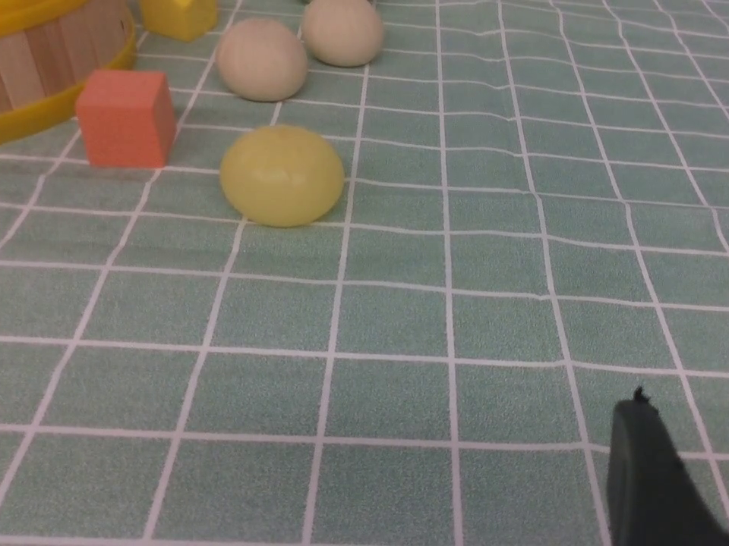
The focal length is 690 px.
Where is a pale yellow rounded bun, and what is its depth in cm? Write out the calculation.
Location: (260, 54)
Edge pixels: (216, 59), (307, 59)
Apparent size = 307 - 216 = 91 px
Real size ≈ 5.1 cm
Depth = focal length * real size / apparent size = 690 * 5.1 / 91 = 38.7 cm
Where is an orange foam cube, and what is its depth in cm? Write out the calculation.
Location: (125, 108)
Edge pixels: (77, 119), (175, 119)
Apparent size = 175 - 77 = 98 px
Real size ≈ 4.6 cm
Depth = focal length * real size / apparent size = 690 * 4.6 / 98 = 32.4 cm
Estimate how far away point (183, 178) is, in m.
0.346
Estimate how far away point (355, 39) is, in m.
0.438
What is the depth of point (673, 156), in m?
0.402
